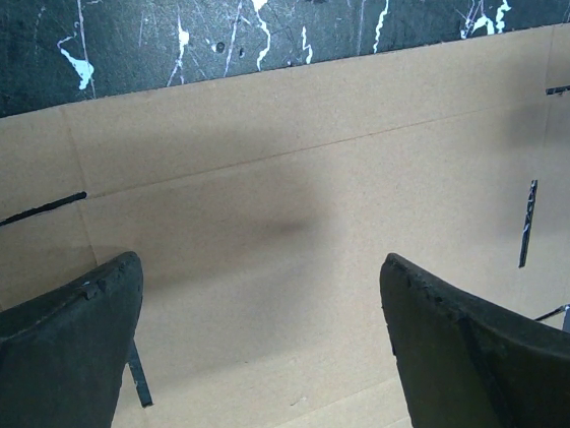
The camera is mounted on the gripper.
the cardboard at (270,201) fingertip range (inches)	0.9
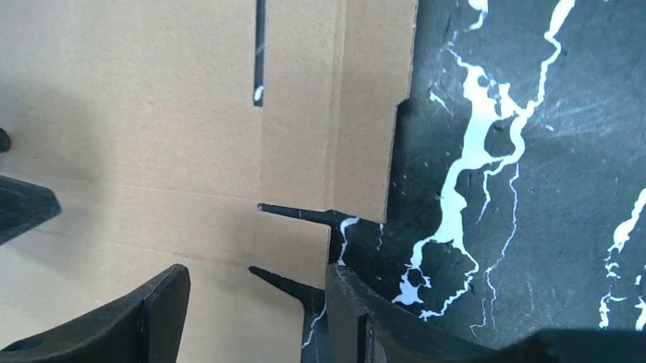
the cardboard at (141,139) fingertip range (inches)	3.6
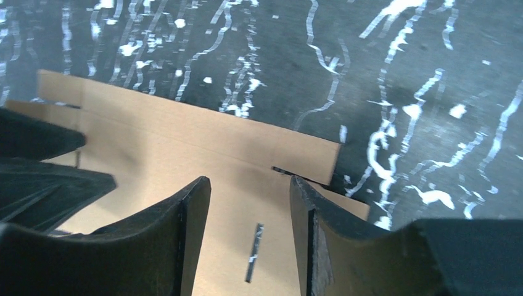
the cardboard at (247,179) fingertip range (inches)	1.6
